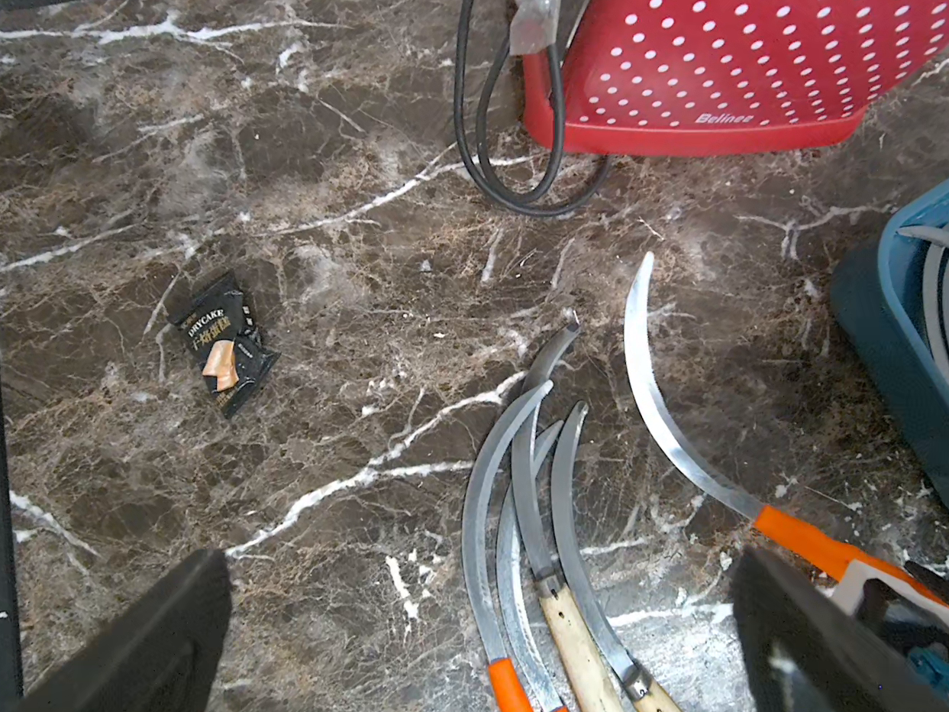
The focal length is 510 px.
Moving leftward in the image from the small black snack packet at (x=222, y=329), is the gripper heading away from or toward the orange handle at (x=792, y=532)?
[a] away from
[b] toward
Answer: [a] away from
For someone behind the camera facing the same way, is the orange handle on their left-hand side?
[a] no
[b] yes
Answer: [a] no
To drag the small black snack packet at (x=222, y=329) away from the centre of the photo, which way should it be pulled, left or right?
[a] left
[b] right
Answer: [a] left
